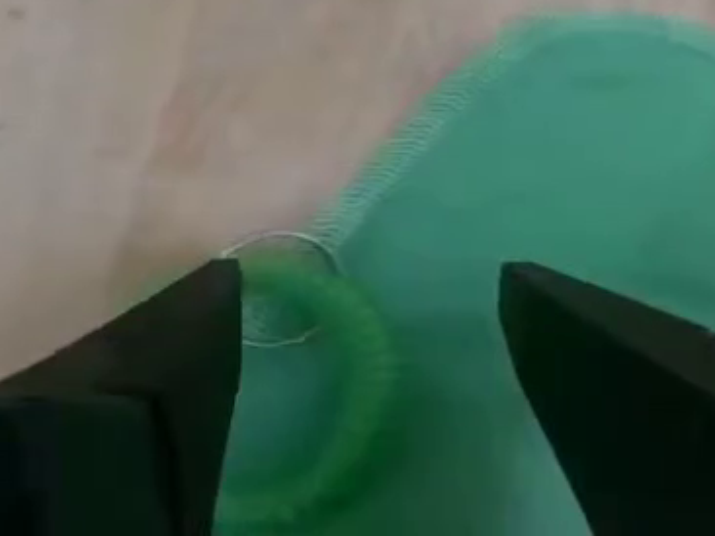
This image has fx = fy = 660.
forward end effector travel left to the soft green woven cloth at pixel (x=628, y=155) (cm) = 3
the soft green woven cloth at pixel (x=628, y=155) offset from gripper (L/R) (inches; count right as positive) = +2
